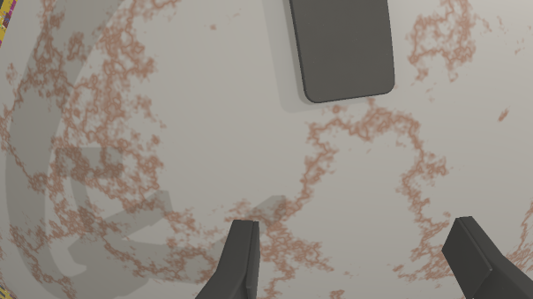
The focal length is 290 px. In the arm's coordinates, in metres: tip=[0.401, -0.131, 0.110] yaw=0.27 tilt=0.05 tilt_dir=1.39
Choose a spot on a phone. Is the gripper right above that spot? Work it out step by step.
Phone: at (340, 18)
Where the gripper would land: (323, 135)
Error right in the image ≈ 0.005 m
Error up in the image ≈ 0.094 m
Image right, in the arm's axes = (cos(yaw), sin(yaw)) = (cos(0.27), sin(0.27)) = (0.964, 0.267)
Image up, in the arm's axes = (-sin(yaw), cos(yaw)) = (-0.267, 0.964)
Move = error right × image right + error up × image up = 0.005 × (0.964, 0.267) + 0.094 × (-0.267, 0.964) = (-0.020, 0.092) m
Goal = tip + move = (0.401, -0.131) + (-0.020, 0.092) = (0.381, -0.039) m
Distance to move = √((-0.020)² + 0.092²) = 0.094 m
Lined up (within 0.02 m)? 0.094 ≥ 0.02, so no
